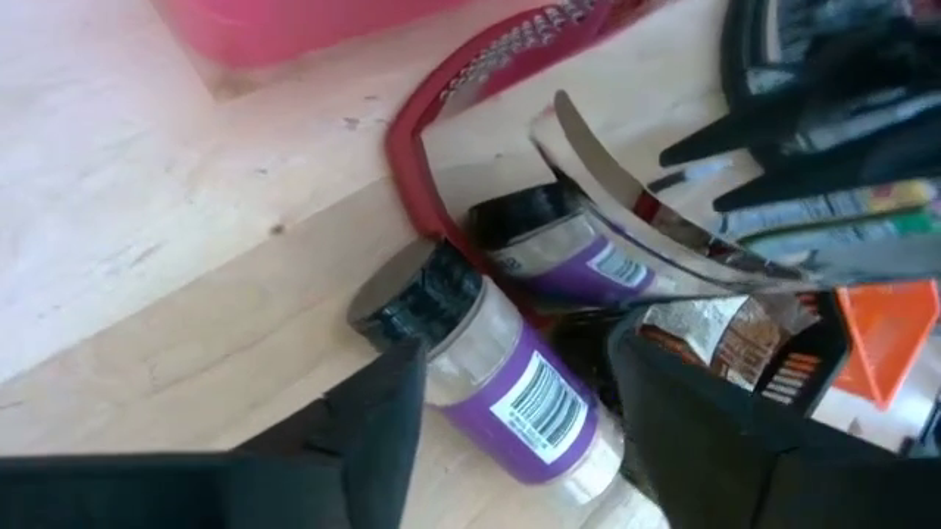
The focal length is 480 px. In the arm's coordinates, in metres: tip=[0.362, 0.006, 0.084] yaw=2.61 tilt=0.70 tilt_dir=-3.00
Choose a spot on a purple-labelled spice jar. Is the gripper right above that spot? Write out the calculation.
Purple-labelled spice jar: at (500, 373)
Going straight down, the gripper lands at: (376, 333)
Gap right in the image ≈ 0.024 m
Gap up in the image ≈ -0.011 m
Image right, in the arm's axes = (cos(yaw), sin(yaw)) = (cos(2.61), sin(2.61)) = (-0.862, 0.507)
Image up, in the arm's axes = (-sin(yaw), cos(yaw)) = (-0.507, -0.862)
Move = gap right × image right + gap up × image up = 0.024 × (-0.862, 0.507) + (-0.011) × (-0.507, -0.862) = (-0.015, 0.022) m
Target = tip + move = (0.362, 0.006) + (-0.015, 0.022) = (0.347, 0.028) m
Distance to move = √((-0.015)² + 0.022²) = 0.027 m
Lined up (within 0.02 m)? 0.027 ≥ 0.02, so no
